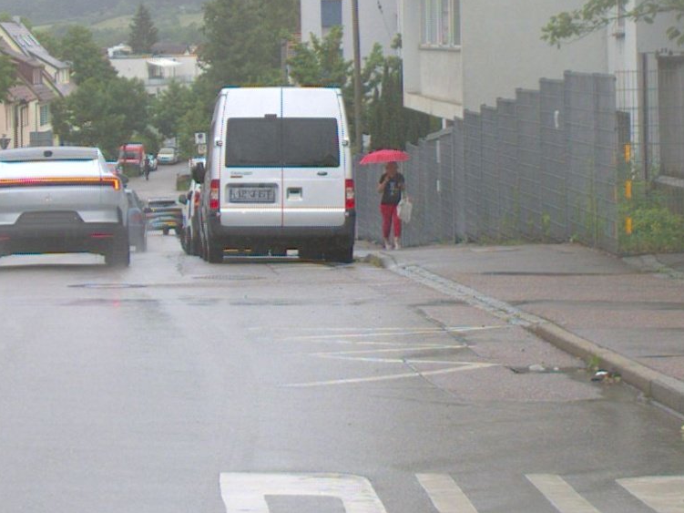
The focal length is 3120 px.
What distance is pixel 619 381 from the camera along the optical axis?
18799 mm

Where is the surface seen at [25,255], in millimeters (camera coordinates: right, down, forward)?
(-3814, -4, 37557)

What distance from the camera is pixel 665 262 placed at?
115ft

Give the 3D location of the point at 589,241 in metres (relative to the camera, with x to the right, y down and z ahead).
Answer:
(3.13, -0.18, 39.75)

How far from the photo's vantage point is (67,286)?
37477 mm

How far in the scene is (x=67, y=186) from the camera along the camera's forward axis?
1471 inches

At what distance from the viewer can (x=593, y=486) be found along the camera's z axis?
1313 cm

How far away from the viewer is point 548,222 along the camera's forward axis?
44060 mm

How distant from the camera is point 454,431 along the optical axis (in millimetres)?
15403

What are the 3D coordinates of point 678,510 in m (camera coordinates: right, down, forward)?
(1.29, 0.97, 12.10)

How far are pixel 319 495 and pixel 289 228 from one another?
28.1 meters

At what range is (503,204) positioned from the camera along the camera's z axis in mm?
50892

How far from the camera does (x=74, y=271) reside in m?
37.3

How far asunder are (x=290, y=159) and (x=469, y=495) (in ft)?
92.4
